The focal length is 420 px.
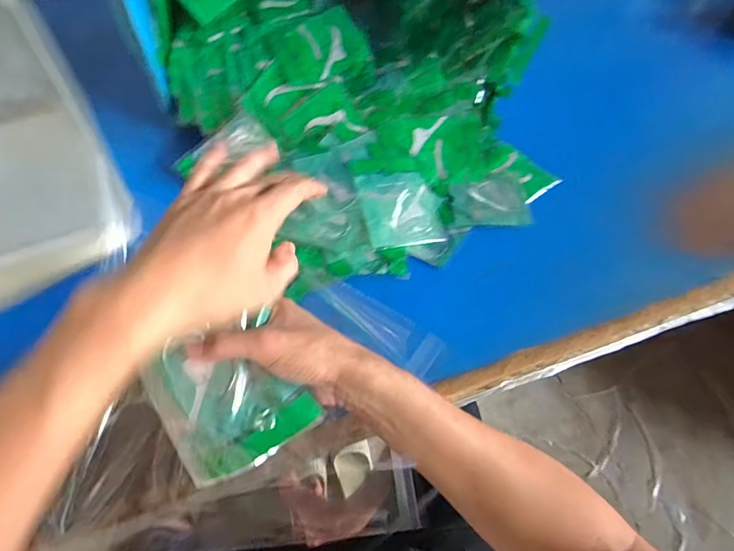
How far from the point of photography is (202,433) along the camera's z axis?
12.29 inches

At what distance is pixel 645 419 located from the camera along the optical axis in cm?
118.5

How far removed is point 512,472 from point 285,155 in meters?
0.454

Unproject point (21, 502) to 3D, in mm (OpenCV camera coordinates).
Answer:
(-166, 109, 193)

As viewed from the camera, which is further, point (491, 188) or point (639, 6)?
point (639, 6)

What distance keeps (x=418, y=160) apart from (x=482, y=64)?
0.167 m

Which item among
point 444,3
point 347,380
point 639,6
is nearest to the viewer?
point 347,380

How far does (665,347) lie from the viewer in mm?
1323

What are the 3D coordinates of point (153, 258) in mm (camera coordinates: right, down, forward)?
(-121, -9, 230)

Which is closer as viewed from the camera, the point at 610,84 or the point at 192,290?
the point at 192,290

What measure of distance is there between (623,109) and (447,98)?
1.059 metres

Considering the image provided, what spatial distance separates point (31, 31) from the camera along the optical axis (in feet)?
1.944

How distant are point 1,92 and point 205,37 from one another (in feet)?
1.069

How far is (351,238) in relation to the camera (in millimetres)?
530

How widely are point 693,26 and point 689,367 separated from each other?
3.049 ft

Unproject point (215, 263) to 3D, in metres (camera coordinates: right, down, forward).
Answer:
(-0.090, -0.007, 0.244)

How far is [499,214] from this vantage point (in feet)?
1.933

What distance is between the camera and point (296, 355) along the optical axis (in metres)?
0.310

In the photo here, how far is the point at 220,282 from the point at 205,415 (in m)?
0.124

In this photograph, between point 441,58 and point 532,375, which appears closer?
point 532,375

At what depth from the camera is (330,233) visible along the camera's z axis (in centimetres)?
53.0

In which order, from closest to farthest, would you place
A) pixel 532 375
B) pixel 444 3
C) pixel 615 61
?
1. pixel 532 375
2. pixel 444 3
3. pixel 615 61

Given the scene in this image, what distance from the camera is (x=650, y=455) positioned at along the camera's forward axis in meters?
1.140
